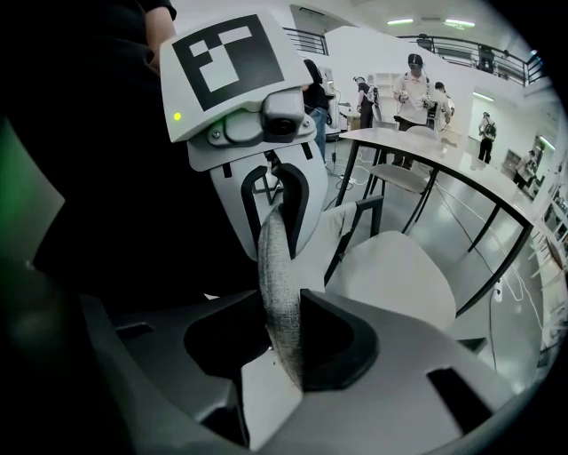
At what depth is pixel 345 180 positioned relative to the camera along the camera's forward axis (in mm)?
948

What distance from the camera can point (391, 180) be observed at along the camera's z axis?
790 millimetres

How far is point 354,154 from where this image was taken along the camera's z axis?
77.3 centimetres
